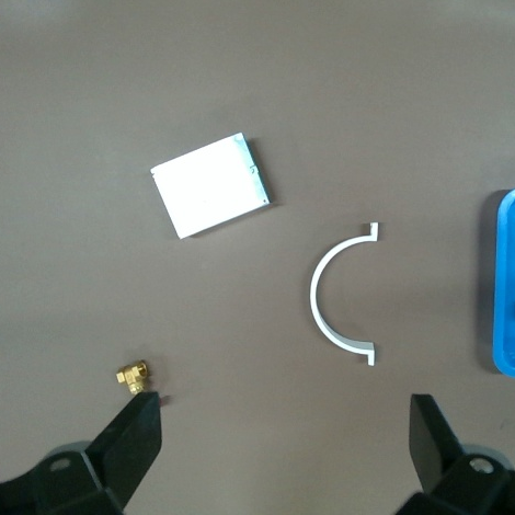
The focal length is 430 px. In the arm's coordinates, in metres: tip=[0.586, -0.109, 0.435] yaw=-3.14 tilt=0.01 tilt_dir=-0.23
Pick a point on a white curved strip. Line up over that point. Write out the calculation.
White curved strip: pixel (359, 347)
Spot straight below the gripper: (308, 273)
Error right in the image: about 0.072 m
Error up in the image: about -0.104 m
Image right, in the arm's axes = (cos(yaw), sin(yaw)) = (cos(-3.14), sin(-3.14)) = (-1.000, -0.002)
Image up, in the arm's axes = (-sin(yaw), cos(yaw)) = (0.002, -1.000)
Move = error right * image right + error up * image up = 0.072 * (-1.000, -0.002) + (-0.104) * (0.002, -1.000) = (-0.072, 0.104) m
Target = tip + move = (0.586, -0.109) + (-0.072, 0.104) = (0.514, -0.005) m
Length of the move = sqrt((-0.072)^2 + 0.104^2) = 0.126 m
Lined up before moving (within 0.02 m)? 0.126 >= 0.02, so no
